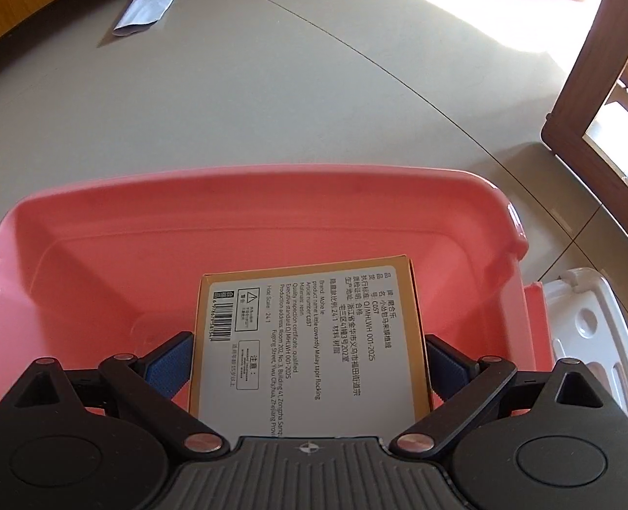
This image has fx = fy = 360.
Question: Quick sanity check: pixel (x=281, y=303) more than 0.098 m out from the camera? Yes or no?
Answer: Yes

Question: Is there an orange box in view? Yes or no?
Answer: Yes

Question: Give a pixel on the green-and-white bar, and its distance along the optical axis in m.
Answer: I can't see the green-and-white bar here.

